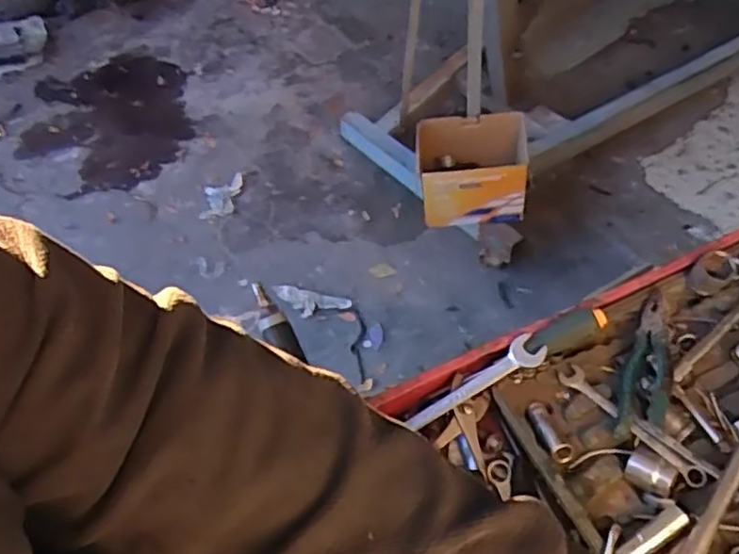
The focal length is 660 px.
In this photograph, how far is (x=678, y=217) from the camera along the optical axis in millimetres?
1793

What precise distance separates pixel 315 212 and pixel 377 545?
1.702m

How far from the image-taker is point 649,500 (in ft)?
2.209

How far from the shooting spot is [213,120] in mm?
2162

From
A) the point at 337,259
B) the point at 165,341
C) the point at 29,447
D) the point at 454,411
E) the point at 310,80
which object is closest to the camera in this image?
the point at 29,447

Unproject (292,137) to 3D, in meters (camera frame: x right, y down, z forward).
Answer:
(-0.245, -0.446, 2.105)

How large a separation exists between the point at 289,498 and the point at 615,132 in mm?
1855

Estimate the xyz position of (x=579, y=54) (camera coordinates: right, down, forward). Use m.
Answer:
(0.724, -0.770, 2.273)

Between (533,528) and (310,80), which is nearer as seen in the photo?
(533,528)

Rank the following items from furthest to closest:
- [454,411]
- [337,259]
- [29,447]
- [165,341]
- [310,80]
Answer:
1. [310,80]
2. [337,259]
3. [454,411]
4. [165,341]
5. [29,447]

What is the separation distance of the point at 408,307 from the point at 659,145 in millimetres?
961

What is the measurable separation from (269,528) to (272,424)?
49 mm

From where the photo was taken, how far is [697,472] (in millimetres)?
675

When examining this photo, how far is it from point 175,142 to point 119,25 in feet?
2.136

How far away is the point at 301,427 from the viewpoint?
0.307 meters

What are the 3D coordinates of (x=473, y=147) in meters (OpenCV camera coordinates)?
(0.263, -0.328, 1.667)

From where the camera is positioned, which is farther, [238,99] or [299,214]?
[238,99]

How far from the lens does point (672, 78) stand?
1.903 m

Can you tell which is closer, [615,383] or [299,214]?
[615,383]

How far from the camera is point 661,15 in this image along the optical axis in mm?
2373

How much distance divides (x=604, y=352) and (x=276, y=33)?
2.012 meters

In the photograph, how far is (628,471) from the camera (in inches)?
26.71

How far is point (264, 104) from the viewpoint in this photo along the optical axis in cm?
220.8
